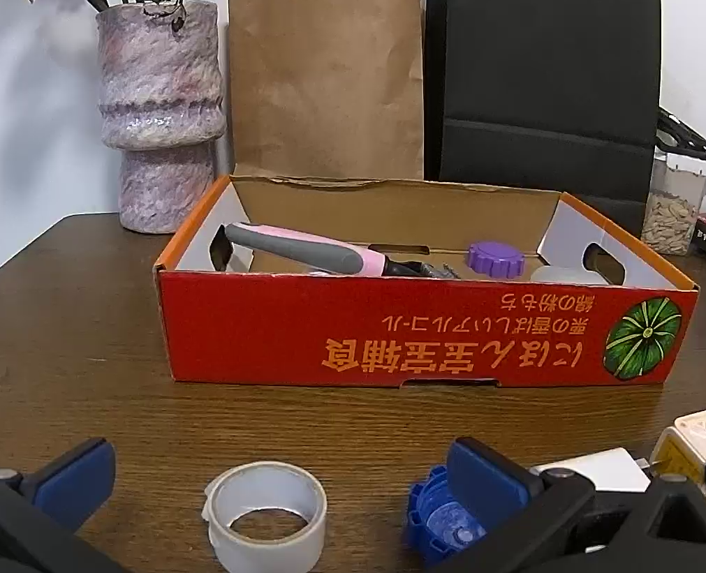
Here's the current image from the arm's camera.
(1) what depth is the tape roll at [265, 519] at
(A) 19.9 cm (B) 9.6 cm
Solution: A
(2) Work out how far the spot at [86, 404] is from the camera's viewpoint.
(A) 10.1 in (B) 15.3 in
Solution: A
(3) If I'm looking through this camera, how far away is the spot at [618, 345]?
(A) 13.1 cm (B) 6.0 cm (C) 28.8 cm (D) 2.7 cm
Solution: C
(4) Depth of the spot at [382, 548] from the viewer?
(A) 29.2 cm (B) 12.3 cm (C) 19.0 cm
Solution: C
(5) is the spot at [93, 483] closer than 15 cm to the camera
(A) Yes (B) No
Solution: A
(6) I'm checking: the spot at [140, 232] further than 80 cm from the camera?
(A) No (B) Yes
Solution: A
